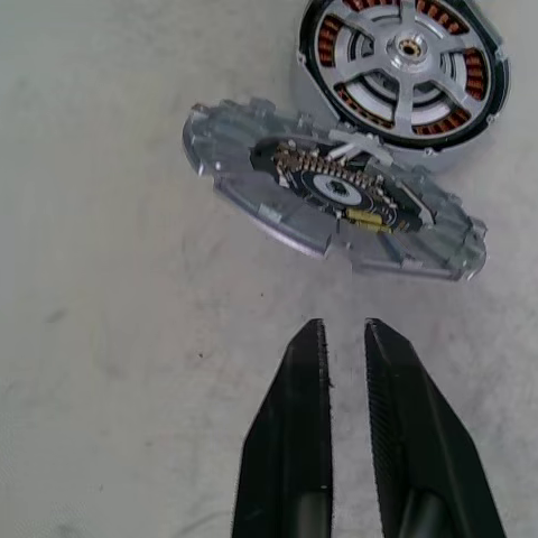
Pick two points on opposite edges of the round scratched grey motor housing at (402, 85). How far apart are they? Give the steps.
Real span ≈ 9.9 cm
Edges: (293, 85), (508, 85)
Apparent span = 508 - 293 = 215 px
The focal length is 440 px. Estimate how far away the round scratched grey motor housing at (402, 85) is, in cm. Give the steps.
Distance = focal length · real span / apparent span = 440 · 9.9 / 215 = 20.3 cm
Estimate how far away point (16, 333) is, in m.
0.16
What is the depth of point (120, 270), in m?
0.17
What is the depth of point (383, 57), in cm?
19.4
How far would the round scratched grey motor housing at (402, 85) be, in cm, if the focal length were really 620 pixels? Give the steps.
Distance = focal length · real span / apparent span = 620 · 9.9 / 215 = 28.5 cm
